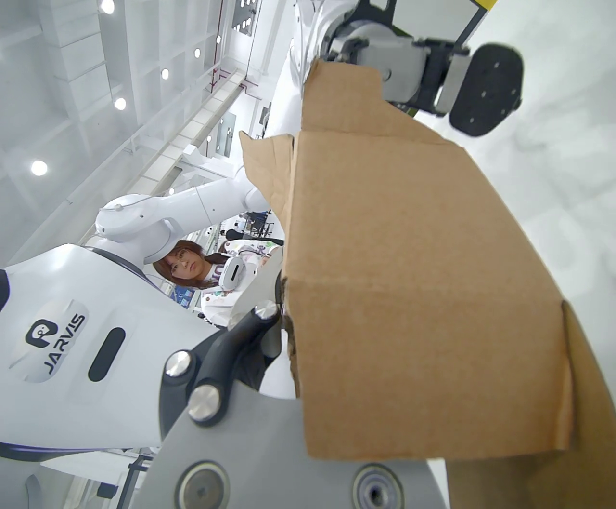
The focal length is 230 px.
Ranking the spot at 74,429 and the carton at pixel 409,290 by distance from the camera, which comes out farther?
The spot at 74,429

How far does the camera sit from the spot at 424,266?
~6.5 centimeters

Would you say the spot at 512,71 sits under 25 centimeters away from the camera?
Yep

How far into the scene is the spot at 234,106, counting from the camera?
~603.6 centimeters

